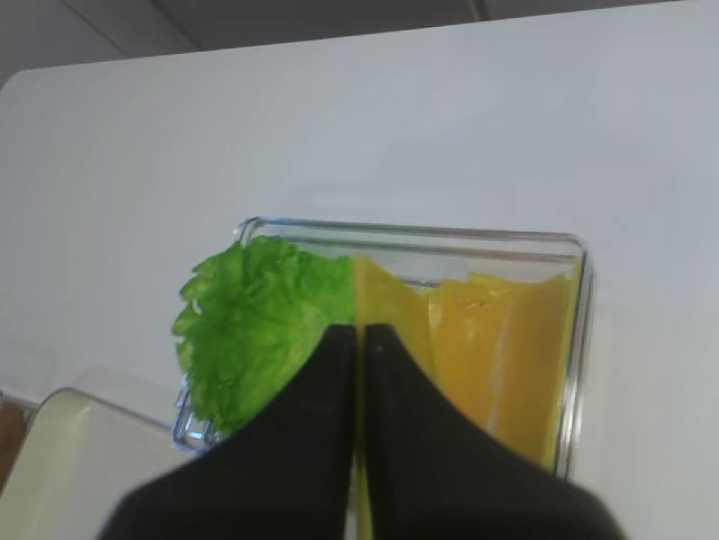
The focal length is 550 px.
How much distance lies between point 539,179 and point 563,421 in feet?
0.532

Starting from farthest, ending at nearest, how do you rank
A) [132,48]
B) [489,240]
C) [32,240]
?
[132,48] → [32,240] → [489,240]

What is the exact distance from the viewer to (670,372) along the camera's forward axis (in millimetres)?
263

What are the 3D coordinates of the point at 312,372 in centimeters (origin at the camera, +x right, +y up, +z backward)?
(-0.8, -2.0, -9.3)

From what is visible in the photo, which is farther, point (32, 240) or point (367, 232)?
point (32, 240)

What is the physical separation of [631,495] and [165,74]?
1.765 ft

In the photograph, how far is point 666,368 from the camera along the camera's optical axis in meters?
0.264

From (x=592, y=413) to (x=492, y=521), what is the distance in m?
0.248

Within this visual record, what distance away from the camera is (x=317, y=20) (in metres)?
1.025

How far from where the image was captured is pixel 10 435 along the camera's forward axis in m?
0.431

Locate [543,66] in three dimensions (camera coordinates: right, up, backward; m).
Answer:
(0.119, 0.122, -0.364)

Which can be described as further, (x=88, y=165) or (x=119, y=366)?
(x=88, y=165)

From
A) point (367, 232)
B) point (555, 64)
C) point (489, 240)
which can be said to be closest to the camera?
point (489, 240)

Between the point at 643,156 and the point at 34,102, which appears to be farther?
the point at 34,102

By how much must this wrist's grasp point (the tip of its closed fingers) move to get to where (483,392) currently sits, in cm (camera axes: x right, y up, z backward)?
(5.5, -3.8, -12.8)

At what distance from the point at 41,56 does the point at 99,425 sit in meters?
0.940

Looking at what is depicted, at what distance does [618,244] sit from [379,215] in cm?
15.0

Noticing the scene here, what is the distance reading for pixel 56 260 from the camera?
52.2 centimetres

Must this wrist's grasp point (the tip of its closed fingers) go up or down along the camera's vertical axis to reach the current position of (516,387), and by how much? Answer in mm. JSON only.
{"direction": "down", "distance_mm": 33}

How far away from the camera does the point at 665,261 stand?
0.283 meters

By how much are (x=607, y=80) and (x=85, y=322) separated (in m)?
0.438

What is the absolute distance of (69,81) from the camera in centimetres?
65.5

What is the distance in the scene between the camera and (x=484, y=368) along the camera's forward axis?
0.255 meters

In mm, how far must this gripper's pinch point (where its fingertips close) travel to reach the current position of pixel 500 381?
140

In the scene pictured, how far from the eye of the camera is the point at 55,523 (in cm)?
39.4

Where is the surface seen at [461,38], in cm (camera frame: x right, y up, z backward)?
(7.2, 15.7, -40.6)

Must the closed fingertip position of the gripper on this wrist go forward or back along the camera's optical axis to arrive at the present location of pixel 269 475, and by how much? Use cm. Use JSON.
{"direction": "back", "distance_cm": 6.2}
